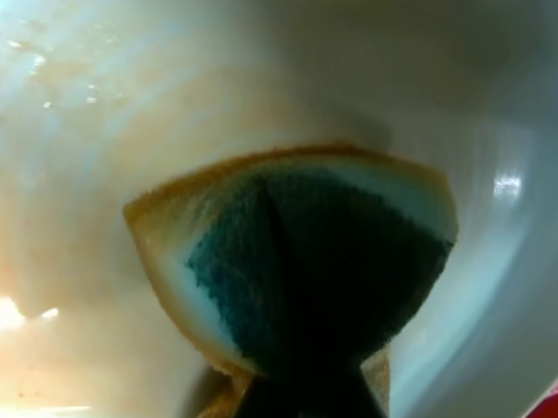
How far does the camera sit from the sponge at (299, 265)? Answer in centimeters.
About 8.1 centimeters.
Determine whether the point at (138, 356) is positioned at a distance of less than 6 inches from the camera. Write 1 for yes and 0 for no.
1
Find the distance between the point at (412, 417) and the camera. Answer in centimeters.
Looks like 13.6 centimeters.
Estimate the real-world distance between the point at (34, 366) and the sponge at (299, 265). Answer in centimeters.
About 5.2 centimeters.
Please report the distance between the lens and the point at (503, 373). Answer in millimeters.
135 millimeters.
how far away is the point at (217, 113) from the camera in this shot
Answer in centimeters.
Looks like 7.7 centimeters.
